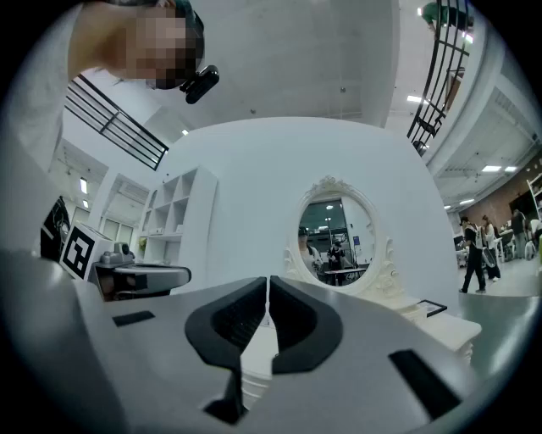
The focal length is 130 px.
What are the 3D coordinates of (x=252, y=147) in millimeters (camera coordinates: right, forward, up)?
(-194, 1199, 685)

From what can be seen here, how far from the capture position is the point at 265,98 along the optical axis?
3030mm

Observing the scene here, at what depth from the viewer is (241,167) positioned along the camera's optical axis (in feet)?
3.758

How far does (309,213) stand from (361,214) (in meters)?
0.323

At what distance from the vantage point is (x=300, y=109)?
313.8 centimetres

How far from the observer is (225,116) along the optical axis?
138.63 inches

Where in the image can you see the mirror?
(336, 241)

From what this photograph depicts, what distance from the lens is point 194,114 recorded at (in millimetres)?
3124

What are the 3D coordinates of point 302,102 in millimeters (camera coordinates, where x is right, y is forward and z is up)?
(888, 2938, 3254)

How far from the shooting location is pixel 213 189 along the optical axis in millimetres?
1160

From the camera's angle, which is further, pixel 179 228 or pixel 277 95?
pixel 277 95

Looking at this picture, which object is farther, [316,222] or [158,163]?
[158,163]

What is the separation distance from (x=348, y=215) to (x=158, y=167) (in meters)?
3.564

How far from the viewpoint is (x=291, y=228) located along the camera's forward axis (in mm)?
772

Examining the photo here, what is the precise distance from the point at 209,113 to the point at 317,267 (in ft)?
16.734

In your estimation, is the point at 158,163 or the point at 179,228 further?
the point at 158,163

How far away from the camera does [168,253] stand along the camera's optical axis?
111.4cm

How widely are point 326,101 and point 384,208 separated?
3.889m
